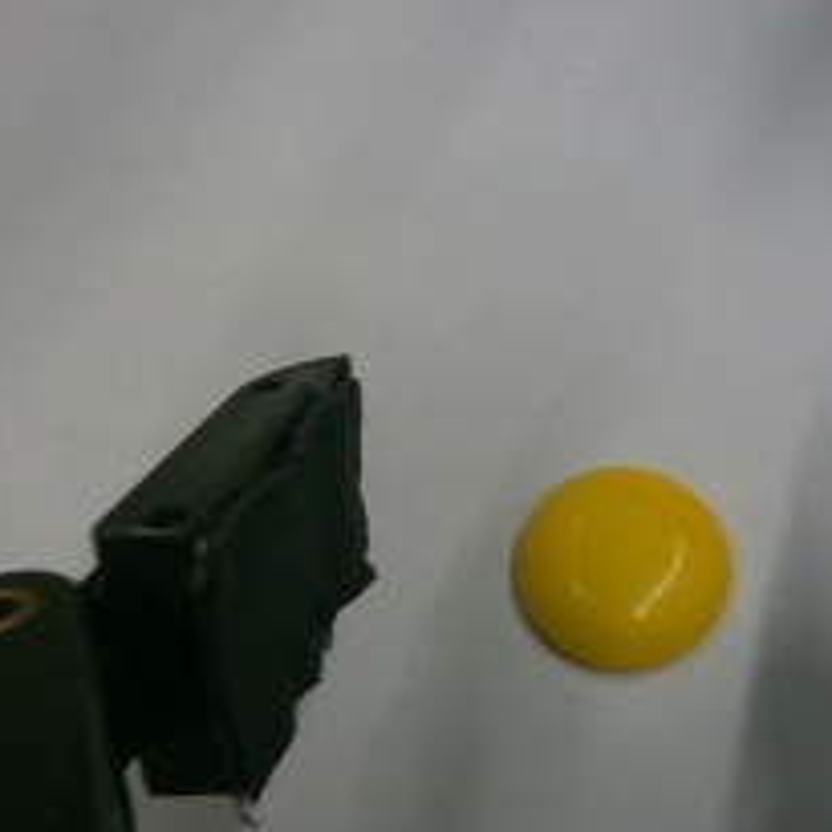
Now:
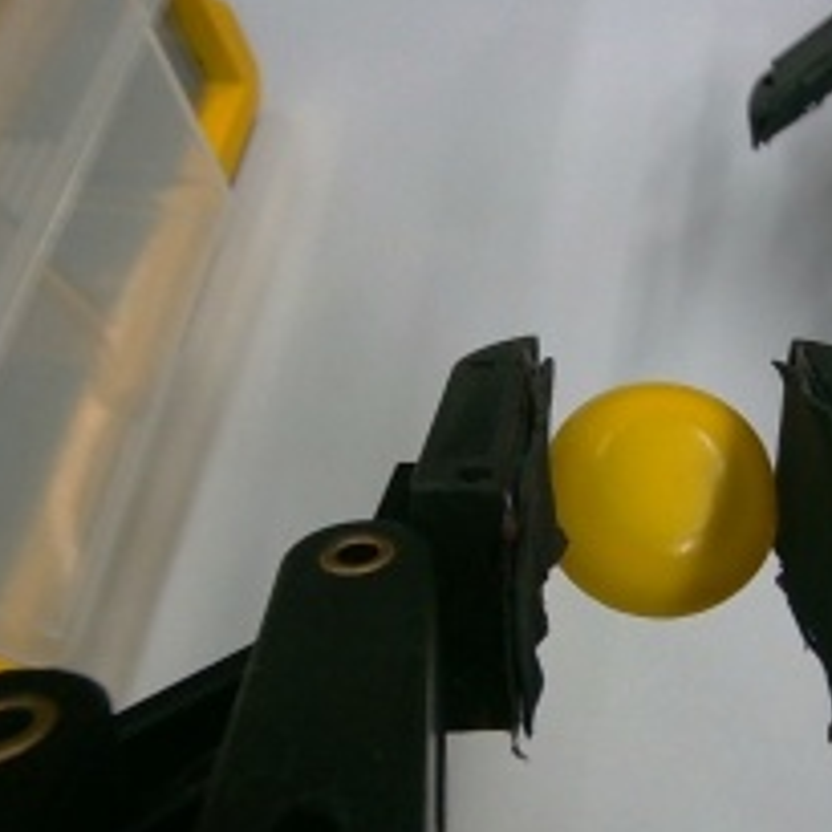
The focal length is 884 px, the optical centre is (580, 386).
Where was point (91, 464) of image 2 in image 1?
out of view
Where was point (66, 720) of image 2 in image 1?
on the gripper
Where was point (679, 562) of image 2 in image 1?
moved
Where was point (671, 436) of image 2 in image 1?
moved
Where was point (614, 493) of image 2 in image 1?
moved
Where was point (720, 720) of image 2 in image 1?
[527, 420]
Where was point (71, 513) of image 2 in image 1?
out of view
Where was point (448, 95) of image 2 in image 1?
out of view
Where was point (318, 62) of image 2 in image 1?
out of view
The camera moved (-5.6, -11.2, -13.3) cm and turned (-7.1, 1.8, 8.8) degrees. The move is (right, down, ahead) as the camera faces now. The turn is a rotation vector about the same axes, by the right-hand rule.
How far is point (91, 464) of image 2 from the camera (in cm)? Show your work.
Match in image 1: out of view, so can't triangulate
Depth ≈ 28.9 cm
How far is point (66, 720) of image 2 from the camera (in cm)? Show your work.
Match in image 1: it moves with the camera, so can't triangulate
Depth ≈ 5.5 cm
